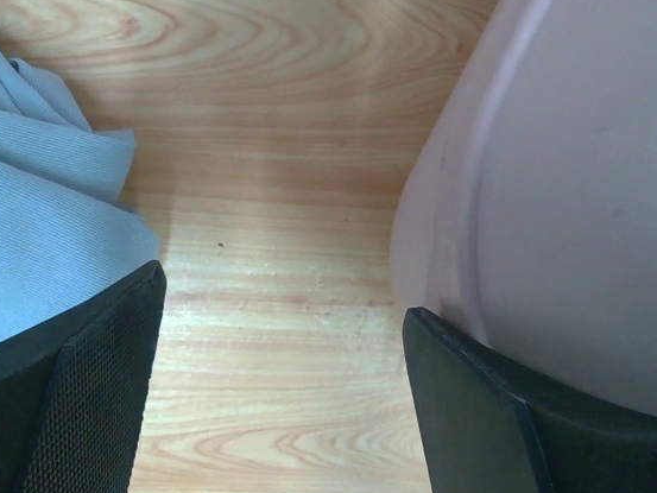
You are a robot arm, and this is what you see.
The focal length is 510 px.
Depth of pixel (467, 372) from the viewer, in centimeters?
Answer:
10.1 centimeters.
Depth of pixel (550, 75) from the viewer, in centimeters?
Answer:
11.3 centimeters.
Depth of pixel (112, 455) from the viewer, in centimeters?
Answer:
10.5 centimeters.
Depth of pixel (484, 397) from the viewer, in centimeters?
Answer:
9.3 centimeters.
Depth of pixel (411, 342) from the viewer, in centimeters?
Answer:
14.4 centimeters.
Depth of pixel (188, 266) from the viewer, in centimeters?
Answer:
24.1 centimeters.
